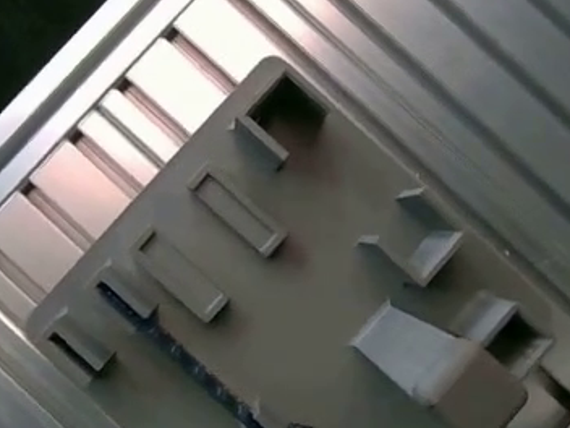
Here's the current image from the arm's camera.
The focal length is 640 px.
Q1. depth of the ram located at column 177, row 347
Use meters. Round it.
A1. It's about 0.35 m away.

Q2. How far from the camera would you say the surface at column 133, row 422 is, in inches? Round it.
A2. The camera is 14 in from the surface at column 133, row 422.

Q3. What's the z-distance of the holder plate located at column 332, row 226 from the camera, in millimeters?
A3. About 360 mm from the camera.

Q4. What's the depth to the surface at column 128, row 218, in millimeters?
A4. About 349 mm from the camera.

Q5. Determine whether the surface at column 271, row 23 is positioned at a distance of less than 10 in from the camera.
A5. No

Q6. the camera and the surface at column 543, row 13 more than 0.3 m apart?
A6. Yes

